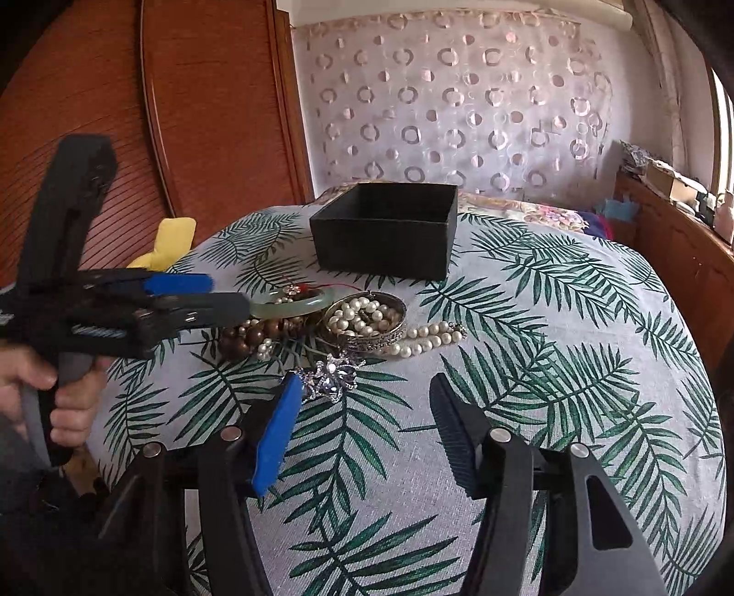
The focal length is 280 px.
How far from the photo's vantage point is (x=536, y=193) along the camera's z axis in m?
1.655

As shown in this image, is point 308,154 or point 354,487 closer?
point 354,487

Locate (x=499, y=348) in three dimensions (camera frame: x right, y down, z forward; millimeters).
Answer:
(92, 27, 178)

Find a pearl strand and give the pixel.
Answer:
[434, 337]

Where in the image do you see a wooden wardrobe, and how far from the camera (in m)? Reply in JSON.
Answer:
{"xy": [183, 114], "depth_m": 0.644}

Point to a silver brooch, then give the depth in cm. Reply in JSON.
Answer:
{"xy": [332, 374], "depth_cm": 16.4}

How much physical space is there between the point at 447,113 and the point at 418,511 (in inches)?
84.16

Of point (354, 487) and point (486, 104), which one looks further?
point (486, 104)

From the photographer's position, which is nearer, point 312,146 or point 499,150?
point 499,150

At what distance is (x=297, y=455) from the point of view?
13.6 centimetres

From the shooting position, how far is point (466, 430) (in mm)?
77

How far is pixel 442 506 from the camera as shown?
0.350 ft

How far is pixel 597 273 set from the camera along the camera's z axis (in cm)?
22.9

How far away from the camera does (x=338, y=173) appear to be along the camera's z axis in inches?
85.40

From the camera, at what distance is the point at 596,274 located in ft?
0.747

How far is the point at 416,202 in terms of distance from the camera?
0.318 metres

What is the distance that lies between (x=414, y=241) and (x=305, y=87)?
236.9 cm

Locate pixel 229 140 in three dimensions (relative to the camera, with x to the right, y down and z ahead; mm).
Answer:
(-542, -674, 882)

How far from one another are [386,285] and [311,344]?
8.8cm

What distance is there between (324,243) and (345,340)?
11.8 centimetres
